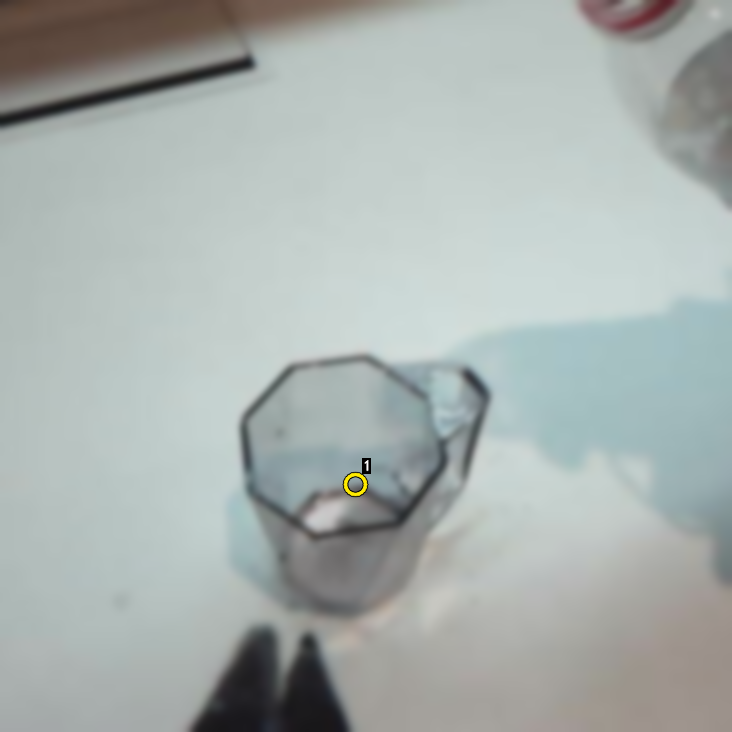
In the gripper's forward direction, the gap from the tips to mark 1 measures 10.9in.
